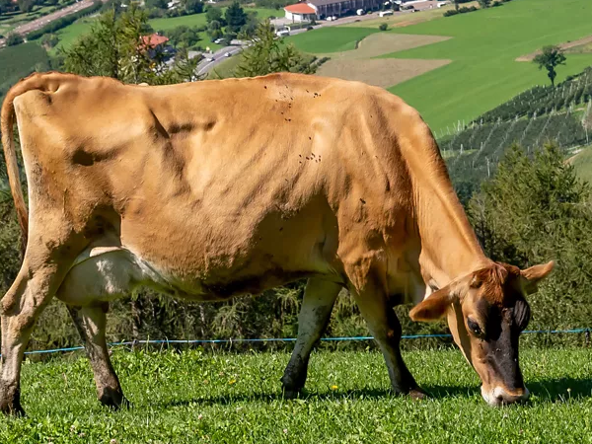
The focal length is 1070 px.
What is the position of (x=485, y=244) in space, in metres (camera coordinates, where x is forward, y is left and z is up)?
(50.54, -8.99, -1.05)

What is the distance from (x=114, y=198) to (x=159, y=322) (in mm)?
32173

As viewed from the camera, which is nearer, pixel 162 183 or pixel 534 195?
pixel 162 183

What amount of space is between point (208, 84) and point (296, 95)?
91 centimetres

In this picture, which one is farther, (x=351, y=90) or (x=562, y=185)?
(x=562, y=185)

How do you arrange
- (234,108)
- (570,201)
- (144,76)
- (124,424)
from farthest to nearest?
(570,201) → (144,76) → (234,108) → (124,424)

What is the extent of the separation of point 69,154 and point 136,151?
0.65 m

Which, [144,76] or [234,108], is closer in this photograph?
[234,108]

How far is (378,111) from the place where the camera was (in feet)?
34.7

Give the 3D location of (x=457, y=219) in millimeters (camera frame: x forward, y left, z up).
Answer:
(10277, -1551, 24)

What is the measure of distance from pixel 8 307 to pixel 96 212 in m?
1.25

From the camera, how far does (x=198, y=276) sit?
1057cm

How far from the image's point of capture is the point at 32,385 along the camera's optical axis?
12.3 metres

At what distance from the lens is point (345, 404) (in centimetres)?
930

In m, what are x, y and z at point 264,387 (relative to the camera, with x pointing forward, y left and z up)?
(11.66, 0.34, -1.80)

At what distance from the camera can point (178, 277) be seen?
10.6 metres

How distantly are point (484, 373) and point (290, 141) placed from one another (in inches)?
113

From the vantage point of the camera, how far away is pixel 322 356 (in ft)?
48.2

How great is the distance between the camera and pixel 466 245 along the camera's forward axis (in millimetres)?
10173

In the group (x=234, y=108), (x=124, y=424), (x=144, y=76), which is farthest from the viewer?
(x=144, y=76)

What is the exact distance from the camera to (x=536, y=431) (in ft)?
27.1

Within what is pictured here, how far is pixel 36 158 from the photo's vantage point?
10528 millimetres

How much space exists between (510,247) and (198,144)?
42.5 metres
